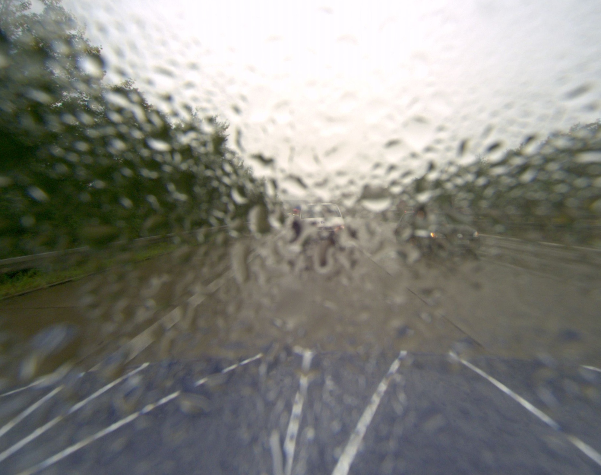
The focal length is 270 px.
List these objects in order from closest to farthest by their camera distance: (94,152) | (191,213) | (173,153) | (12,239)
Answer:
(12,239), (94,152), (173,153), (191,213)

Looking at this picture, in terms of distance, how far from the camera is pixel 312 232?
407 inches

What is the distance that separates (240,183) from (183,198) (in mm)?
16107

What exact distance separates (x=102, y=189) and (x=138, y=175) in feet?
7.54

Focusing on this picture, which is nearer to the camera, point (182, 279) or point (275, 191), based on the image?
point (182, 279)

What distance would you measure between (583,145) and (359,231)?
38.1 meters

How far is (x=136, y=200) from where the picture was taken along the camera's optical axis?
55.5ft

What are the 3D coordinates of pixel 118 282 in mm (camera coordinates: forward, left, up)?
(7342, 4644, -1126)

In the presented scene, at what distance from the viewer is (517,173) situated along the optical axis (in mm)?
47820

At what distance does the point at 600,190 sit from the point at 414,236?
39.0m

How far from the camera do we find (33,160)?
10.4 metres

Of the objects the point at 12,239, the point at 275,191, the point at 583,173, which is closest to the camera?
the point at 12,239

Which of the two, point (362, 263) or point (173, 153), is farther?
point (173, 153)

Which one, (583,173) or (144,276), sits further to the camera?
(583,173)

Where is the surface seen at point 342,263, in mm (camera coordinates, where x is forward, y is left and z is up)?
(8790, -1353, -791)

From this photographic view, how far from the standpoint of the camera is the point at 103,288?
681 centimetres

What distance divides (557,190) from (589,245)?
37602 millimetres

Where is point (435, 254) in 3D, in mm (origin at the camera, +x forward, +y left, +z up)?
(10099, -5053, -615)

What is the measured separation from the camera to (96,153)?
14461 mm

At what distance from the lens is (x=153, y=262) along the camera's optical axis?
10023 millimetres

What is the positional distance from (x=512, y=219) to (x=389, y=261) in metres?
10.4

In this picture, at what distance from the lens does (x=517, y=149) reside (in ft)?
175

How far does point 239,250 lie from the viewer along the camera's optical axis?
12409mm
